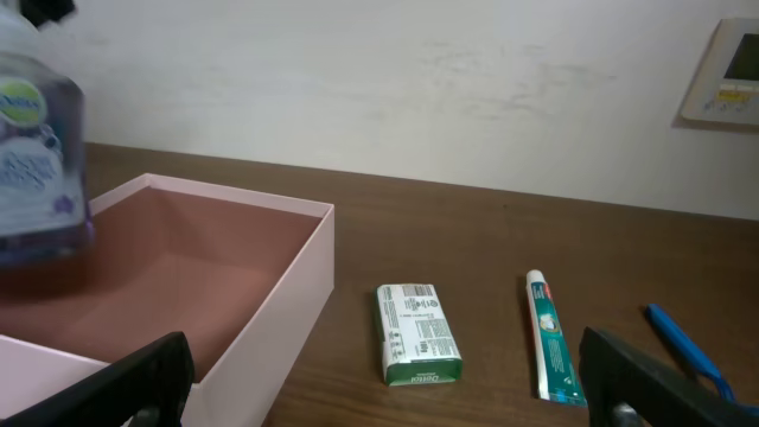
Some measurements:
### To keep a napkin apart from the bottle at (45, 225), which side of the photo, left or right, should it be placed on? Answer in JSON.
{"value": "right"}

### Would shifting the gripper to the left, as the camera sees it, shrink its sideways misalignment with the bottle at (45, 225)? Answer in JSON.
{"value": "yes"}

